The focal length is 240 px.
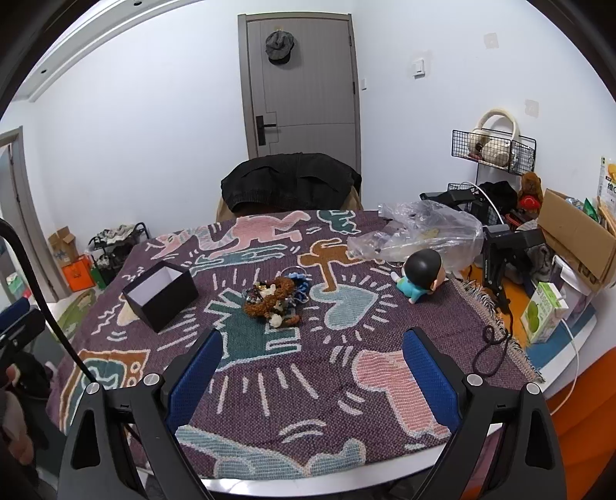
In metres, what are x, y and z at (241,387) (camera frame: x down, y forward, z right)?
(0.150, 0.254, -0.087)

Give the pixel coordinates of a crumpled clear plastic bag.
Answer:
[428, 230]

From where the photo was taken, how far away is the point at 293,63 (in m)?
1.272

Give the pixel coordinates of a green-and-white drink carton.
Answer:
(545, 315)

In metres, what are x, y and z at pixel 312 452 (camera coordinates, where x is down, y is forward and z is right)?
(0.190, 0.184, 0.001)

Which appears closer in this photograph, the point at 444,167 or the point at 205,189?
the point at 444,167

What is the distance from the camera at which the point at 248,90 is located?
1331 mm

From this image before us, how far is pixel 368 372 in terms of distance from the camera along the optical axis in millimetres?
262

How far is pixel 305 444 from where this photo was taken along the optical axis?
0.193 metres

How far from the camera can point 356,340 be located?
1.007 feet

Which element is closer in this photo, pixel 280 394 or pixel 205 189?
pixel 280 394

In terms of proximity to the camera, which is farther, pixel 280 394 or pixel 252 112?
pixel 252 112

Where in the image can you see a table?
(556,367)

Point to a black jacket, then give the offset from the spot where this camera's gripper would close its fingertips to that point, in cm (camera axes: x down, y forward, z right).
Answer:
[293, 180], offset (-33.1, 66.4, -6.5)

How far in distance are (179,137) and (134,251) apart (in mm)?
1335

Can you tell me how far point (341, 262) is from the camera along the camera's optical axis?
18.68 inches

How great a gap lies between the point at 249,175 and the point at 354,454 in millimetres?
830

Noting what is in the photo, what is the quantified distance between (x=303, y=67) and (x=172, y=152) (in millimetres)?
1181

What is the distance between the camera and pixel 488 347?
258 mm

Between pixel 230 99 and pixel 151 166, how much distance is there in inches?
31.69

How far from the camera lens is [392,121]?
3.836ft
